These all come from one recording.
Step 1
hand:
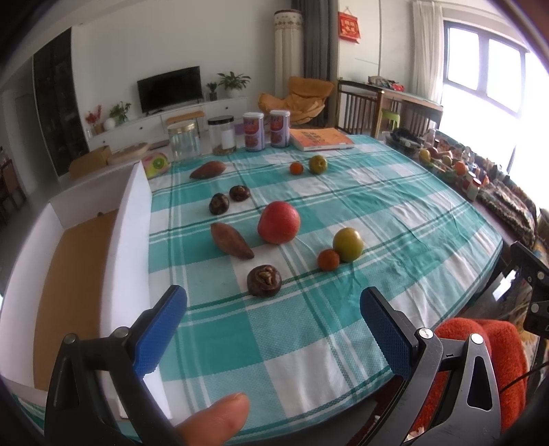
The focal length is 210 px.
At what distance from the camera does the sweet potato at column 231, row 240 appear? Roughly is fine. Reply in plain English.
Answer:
The sweet potato at column 231, row 240 has a depth from the camera of 31 cm.
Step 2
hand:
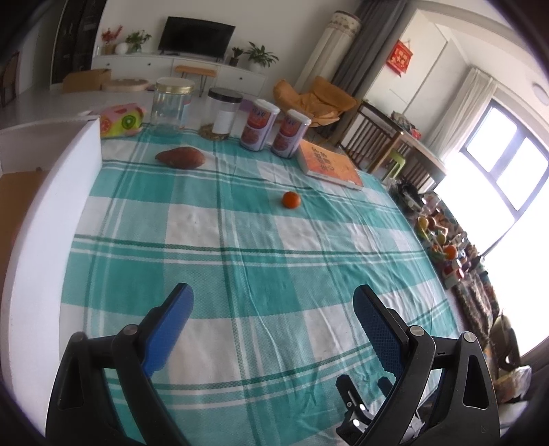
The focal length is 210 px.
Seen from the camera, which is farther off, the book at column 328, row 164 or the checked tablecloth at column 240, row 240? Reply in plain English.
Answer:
Looking at the book at column 328, row 164 and the checked tablecloth at column 240, row 240, the one further back is the book.
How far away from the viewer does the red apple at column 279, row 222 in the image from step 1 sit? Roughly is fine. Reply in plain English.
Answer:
From the look of it, the red apple at column 279, row 222 in the image from step 1 is 31 cm from the camera.
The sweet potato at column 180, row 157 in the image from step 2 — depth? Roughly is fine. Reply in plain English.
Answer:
From the lens, the sweet potato at column 180, row 157 in the image from step 2 is about 34 cm away.
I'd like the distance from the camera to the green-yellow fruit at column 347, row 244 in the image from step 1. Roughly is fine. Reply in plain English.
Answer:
The depth of the green-yellow fruit at column 347, row 244 in the image from step 1 is 29 cm.
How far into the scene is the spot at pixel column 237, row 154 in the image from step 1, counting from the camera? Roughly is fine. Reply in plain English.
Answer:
Along the camera's viewing axis, the spot at pixel column 237, row 154 in the image from step 1 is 64 cm out.
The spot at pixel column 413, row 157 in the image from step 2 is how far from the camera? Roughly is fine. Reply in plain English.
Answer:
Measured from the camera, the spot at pixel column 413, row 157 in the image from step 2 is 264 cm away.
